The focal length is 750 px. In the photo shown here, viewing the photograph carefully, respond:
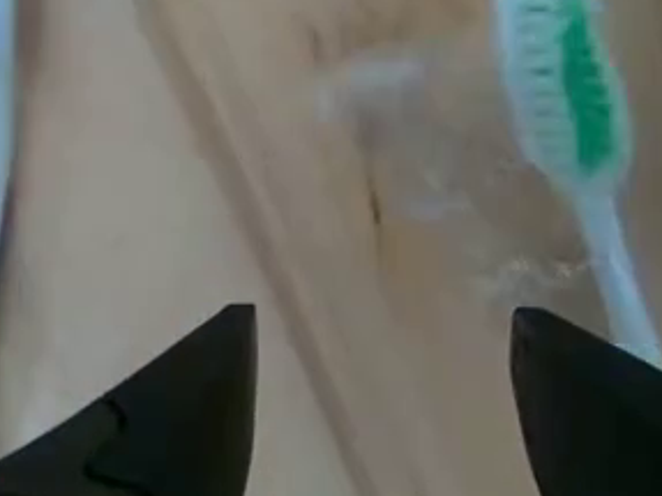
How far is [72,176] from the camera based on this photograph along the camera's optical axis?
0.138 meters

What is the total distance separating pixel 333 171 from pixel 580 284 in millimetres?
42

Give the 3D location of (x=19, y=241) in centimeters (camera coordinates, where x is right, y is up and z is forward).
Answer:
(-6.1, 0.1, 14.6)

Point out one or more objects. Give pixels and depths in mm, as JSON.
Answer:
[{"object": "green-bristled toothbrush", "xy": [568, 81], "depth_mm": 102}]

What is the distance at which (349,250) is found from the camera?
0.125 m

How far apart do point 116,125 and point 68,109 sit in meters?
0.010

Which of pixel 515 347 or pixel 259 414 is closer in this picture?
pixel 515 347

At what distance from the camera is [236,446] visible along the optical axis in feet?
0.299

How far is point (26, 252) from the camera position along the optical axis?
146 mm

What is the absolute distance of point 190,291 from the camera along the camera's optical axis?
13.7cm

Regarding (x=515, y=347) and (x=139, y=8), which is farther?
(x=139, y=8)

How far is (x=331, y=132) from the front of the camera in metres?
0.121

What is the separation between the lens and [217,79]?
0.408 ft

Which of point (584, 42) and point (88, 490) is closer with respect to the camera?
point (88, 490)

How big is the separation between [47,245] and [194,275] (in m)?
0.032

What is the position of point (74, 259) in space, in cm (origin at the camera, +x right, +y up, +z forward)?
(-5.0, -0.2, 14.4)

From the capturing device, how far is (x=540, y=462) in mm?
95
